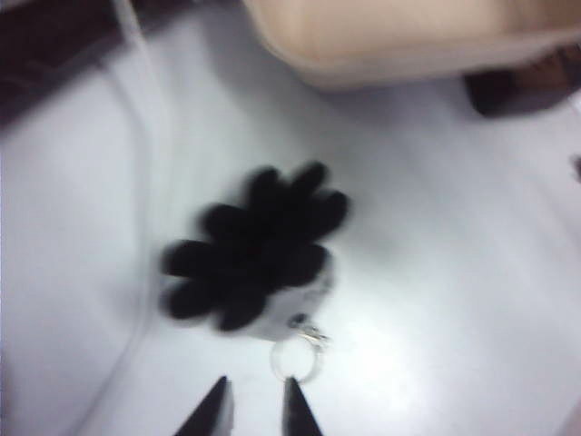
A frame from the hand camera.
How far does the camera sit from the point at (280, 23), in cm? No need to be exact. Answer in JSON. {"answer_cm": 25}
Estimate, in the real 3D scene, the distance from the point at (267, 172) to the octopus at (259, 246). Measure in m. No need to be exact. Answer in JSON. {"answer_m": 0.05}
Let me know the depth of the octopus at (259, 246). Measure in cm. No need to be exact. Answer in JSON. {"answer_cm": 17}
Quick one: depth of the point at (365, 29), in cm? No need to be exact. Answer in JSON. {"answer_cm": 26}
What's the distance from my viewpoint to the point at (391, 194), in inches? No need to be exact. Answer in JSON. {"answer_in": 10}
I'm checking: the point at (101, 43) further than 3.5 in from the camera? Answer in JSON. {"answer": true}
